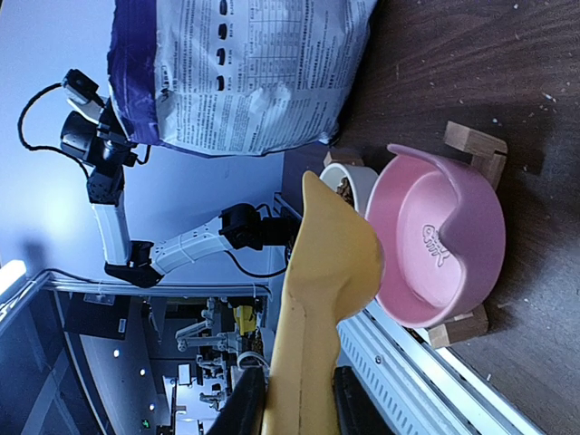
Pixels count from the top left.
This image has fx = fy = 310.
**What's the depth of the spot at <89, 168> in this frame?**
44.4 centimeters.

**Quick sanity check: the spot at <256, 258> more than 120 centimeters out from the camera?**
No.

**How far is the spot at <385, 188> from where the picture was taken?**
25.2 centimeters.

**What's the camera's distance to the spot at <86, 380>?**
302.4 centimeters.

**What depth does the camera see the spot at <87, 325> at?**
80.1 centimeters.

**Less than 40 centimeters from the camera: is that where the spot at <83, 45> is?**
No.

